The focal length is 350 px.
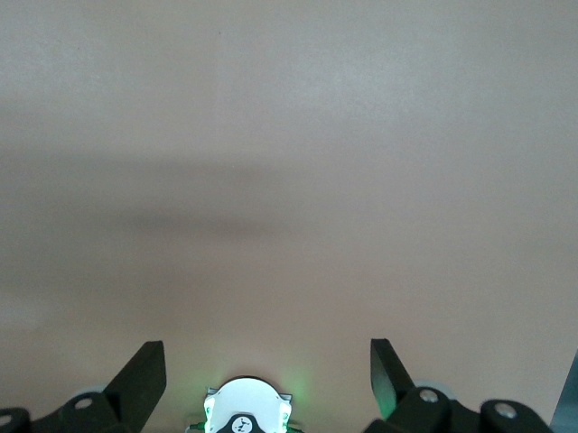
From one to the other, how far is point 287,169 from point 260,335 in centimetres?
35.1

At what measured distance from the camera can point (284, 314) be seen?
27.96 inches

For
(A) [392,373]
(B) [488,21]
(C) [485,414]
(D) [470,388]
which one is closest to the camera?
(C) [485,414]

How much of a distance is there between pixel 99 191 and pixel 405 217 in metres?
0.57

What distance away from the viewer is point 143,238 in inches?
26.24

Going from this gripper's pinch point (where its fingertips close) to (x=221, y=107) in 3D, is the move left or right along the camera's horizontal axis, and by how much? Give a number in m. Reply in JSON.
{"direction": "left", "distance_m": 0.108}

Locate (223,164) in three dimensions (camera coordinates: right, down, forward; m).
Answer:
(-0.121, -0.095, 0.624)

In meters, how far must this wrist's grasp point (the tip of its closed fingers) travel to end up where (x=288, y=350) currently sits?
0.61

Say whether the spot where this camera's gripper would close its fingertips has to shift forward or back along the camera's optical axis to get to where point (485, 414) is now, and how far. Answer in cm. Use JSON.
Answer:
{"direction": "back", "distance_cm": 6.8}

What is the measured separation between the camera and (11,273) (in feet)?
2.26

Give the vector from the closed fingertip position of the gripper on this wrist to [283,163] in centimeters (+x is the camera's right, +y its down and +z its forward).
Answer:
(-0.4, -15.6, 45.9)

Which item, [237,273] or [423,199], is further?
[237,273]

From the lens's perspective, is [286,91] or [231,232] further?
[231,232]

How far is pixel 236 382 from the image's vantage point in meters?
0.73

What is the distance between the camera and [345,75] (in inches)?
22.74

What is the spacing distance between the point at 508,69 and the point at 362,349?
584 mm

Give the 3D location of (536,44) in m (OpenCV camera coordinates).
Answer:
(0.395, -0.280, 0.559)

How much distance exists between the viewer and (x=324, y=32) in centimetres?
55.9

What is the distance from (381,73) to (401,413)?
1.883ft

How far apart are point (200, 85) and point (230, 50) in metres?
0.07

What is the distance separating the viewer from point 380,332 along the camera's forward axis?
0.72 metres

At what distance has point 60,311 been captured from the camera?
2.346 feet

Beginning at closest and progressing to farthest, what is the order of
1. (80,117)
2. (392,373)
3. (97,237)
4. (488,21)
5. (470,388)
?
(392,373)
(488,21)
(80,117)
(97,237)
(470,388)

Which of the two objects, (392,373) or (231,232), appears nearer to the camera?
(392,373)

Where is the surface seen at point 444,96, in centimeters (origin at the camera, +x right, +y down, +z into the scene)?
(25.8, -20.4, 58.5)

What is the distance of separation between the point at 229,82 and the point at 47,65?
1.005 feet

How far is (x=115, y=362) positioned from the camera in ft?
2.46
